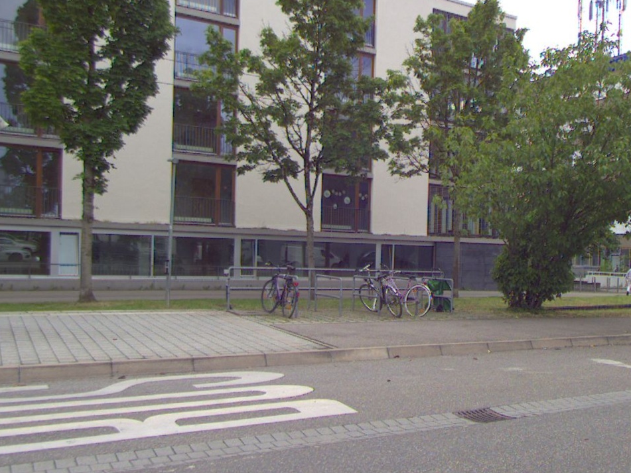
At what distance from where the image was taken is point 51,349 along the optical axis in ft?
27.5

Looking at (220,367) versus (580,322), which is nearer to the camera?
(220,367)

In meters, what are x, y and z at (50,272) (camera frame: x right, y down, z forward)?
(-8.89, 1.19, 22.53)

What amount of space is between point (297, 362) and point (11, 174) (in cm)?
2057

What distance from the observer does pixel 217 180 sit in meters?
28.8

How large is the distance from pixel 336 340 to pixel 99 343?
3.33m

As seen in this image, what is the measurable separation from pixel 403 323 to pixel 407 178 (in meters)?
19.3

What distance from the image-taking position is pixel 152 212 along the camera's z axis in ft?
83.0

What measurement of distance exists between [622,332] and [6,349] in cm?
1060

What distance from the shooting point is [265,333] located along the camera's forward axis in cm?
1030

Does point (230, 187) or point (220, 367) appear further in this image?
point (230, 187)

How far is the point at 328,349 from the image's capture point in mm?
9368

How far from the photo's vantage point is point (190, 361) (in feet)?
27.6

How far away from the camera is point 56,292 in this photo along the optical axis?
1976 centimetres

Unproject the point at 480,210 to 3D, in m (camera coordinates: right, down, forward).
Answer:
(3.81, -0.57, 14.83)

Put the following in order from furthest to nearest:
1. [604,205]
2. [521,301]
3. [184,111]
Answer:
[184,111] > [521,301] > [604,205]

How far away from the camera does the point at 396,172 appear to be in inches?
1200

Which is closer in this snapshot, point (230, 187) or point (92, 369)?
point (92, 369)

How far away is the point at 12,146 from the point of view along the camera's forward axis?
24983 mm

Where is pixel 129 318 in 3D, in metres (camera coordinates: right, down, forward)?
(-3.25, 1.39, 11.69)

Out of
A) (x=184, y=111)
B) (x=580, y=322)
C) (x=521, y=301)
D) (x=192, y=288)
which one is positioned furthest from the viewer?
(x=184, y=111)

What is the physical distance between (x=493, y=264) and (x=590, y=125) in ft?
13.5

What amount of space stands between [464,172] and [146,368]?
371 inches
